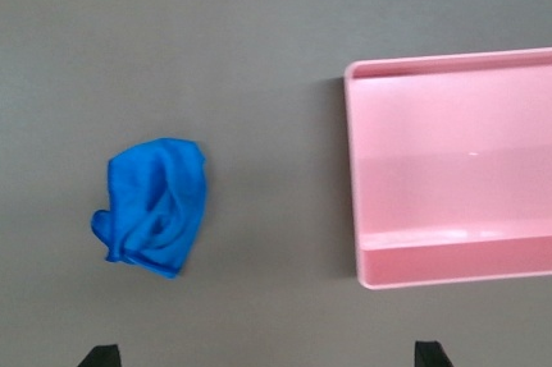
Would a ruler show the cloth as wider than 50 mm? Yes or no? Yes
